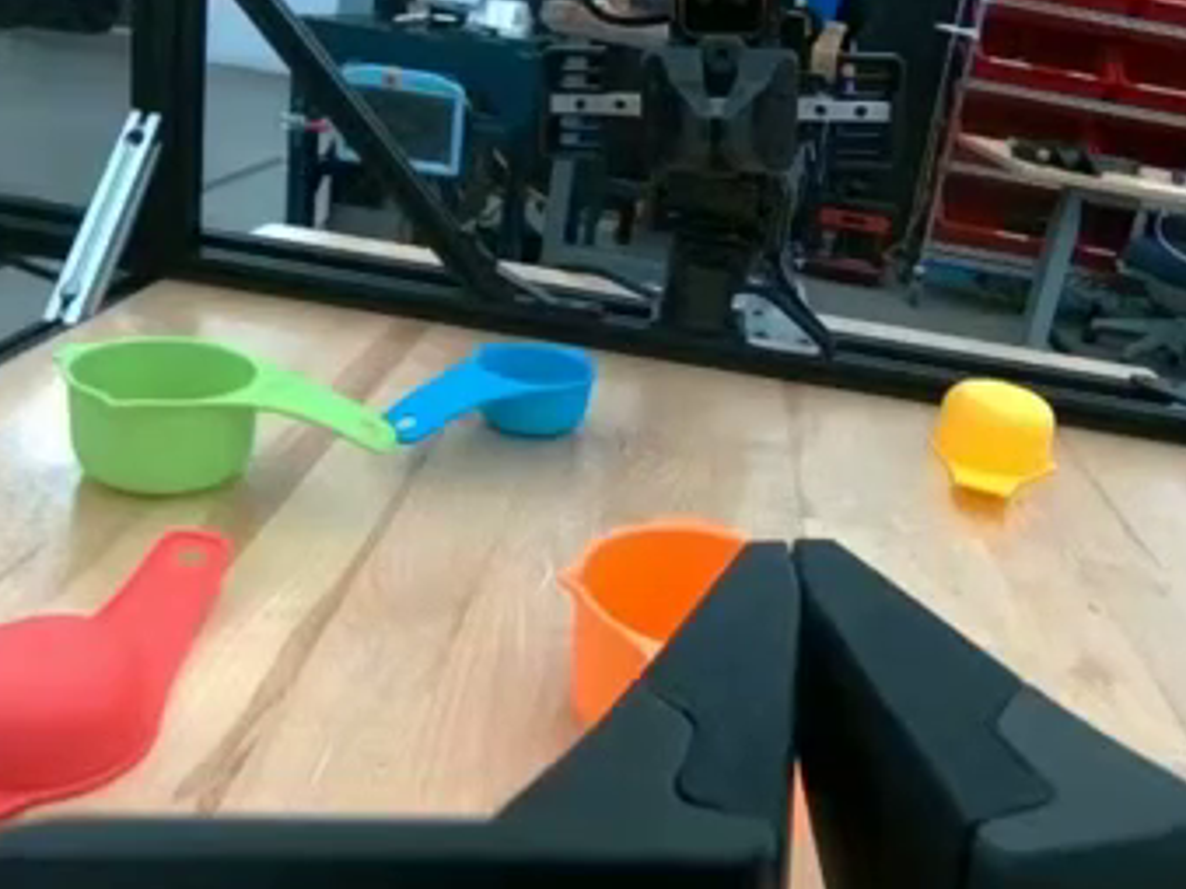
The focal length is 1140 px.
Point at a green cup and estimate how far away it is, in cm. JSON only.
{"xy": [134, 397], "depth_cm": 49.2}
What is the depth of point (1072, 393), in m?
0.767
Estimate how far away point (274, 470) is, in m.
0.513
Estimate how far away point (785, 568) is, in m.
0.098
